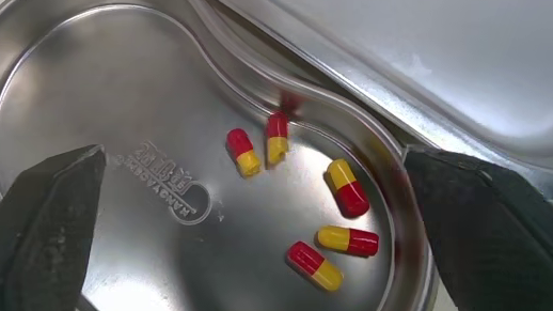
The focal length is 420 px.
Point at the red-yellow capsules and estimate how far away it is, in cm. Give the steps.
Pixel: (344, 187)
Edges: (332, 161), (359, 215)
Apparent span = sqrt((359 - 332)**2 + (215 - 161)**2) = 60 px
Real span ~ 2.0 cm
Distance from the camera = focal length * real span / apparent span = 420 * 2.0 / 60 = 14.0 cm
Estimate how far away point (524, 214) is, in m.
0.064
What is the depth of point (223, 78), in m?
0.158
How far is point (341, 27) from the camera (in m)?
0.173
